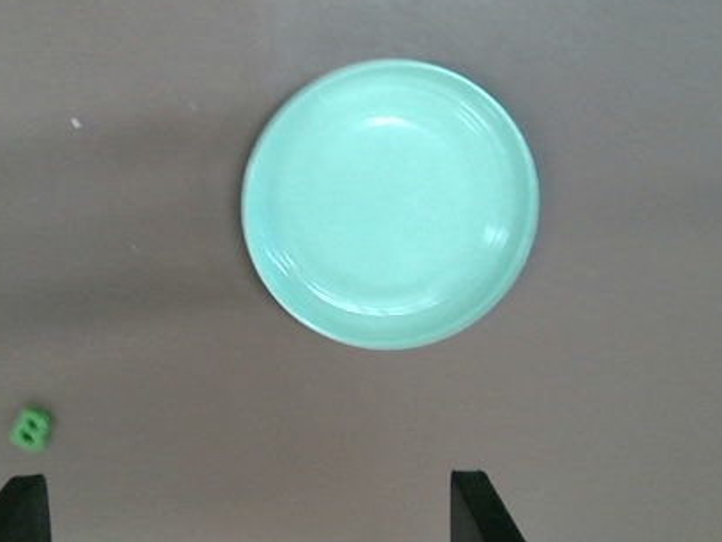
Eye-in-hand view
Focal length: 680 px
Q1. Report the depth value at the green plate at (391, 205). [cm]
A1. 48.1

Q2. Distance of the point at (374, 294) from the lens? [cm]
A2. 49.8

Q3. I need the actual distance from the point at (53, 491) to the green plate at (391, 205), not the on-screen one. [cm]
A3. 34.9

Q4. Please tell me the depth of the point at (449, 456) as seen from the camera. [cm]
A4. 55.0

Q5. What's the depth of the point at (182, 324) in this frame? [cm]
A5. 49.5

